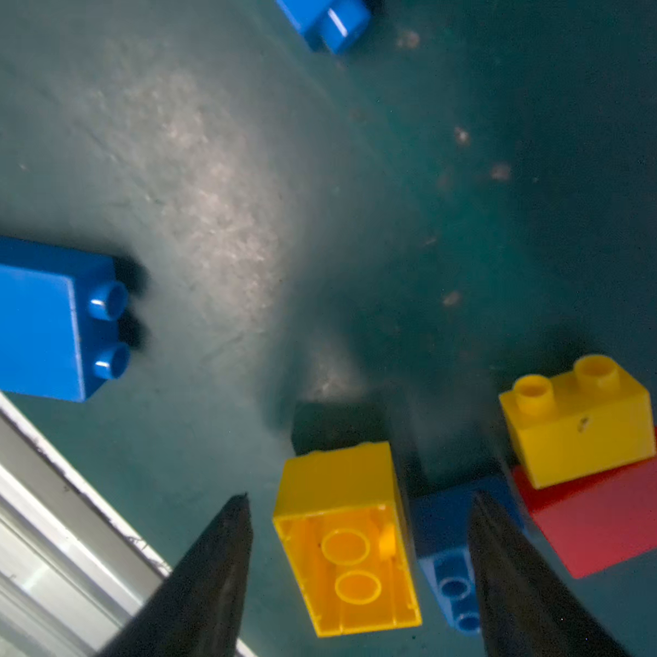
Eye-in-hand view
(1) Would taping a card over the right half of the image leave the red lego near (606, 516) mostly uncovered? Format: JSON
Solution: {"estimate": "no"}
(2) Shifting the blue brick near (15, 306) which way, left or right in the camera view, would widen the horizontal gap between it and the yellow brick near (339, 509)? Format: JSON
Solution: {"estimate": "left"}
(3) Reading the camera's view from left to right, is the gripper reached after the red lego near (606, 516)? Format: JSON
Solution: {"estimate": "no"}
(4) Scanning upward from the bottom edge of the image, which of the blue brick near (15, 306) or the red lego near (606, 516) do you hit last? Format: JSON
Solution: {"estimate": "the blue brick"}
